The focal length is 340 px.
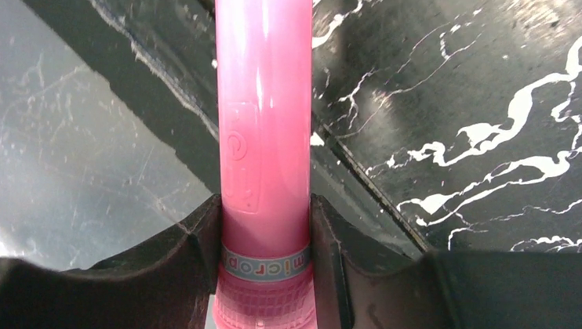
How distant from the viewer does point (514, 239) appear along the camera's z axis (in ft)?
0.830

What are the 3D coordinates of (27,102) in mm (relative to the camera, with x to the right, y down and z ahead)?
(-266, -63, 335)

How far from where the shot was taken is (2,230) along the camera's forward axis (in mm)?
473

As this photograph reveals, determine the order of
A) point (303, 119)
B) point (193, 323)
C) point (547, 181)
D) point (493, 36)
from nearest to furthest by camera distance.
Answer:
1. point (193, 323)
2. point (303, 119)
3. point (493, 36)
4. point (547, 181)

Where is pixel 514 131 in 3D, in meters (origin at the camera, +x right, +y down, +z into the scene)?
(0.143, -0.021, 0.218)

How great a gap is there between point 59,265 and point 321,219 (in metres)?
0.508

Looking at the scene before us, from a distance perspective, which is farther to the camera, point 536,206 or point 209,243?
point 536,206

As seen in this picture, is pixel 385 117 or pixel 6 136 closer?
pixel 385 117

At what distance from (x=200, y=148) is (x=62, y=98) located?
5.88 inches

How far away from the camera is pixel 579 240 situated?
23.9 centimetres

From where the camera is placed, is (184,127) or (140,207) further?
(140,207)

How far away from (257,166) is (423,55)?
0.503ft

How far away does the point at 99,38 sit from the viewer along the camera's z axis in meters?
0.275

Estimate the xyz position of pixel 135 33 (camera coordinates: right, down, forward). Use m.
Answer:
(-0.123, -0.104, 0.264)

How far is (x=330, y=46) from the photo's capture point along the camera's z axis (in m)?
0.226

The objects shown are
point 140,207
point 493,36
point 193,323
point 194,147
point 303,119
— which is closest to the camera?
point 193,323

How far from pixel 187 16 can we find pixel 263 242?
19.7 centimetres

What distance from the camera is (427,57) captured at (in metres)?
0.213

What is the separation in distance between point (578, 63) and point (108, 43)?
325 mm

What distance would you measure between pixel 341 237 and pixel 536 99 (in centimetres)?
18.6

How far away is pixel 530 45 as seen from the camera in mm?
194

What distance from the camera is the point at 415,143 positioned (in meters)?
0.241

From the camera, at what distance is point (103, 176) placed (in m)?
0.353
